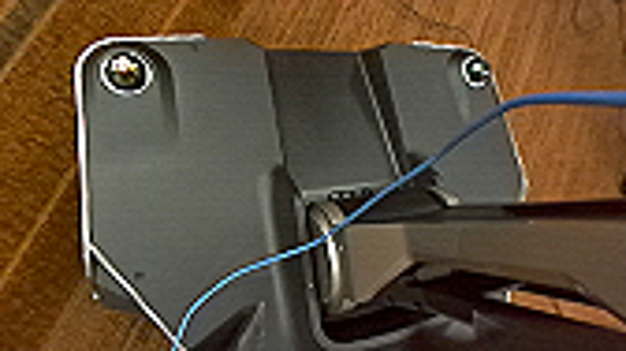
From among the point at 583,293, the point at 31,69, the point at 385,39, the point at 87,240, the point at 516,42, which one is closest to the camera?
the point at 583,293

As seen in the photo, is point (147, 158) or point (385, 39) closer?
point (147, 158)

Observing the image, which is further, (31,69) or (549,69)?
(549,69)

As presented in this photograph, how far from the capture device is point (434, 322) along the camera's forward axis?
0.446 metres

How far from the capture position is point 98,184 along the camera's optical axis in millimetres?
369

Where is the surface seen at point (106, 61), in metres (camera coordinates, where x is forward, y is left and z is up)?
(0.388, 0.237, 0.131)

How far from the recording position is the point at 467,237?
0.223 m

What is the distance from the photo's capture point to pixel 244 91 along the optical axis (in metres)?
0.440

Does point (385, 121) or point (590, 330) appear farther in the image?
point (385, 121)

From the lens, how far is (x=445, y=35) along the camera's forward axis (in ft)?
3.231

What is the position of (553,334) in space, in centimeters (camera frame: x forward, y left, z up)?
(20.4, -14.5, -9.5)

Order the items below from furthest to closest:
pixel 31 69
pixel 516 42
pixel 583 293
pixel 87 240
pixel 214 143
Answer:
pixel 516 42 → pixel 31 69 → pixel 214 143 → pixel 87 240 → pixel 583 293

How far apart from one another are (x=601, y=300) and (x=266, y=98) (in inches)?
15.09

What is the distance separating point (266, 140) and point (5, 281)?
0.528 metres

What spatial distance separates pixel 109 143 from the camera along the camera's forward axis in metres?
0.379

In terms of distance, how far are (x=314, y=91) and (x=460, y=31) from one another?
72.8cm

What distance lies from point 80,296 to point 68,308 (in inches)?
0.98

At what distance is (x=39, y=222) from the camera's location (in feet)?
1.946

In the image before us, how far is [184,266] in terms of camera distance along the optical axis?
380mm

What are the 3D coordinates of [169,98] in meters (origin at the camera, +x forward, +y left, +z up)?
(0.410, 0.174, 0.093)

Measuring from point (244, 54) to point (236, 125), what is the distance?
10.1 cm

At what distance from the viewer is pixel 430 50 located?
559 mm
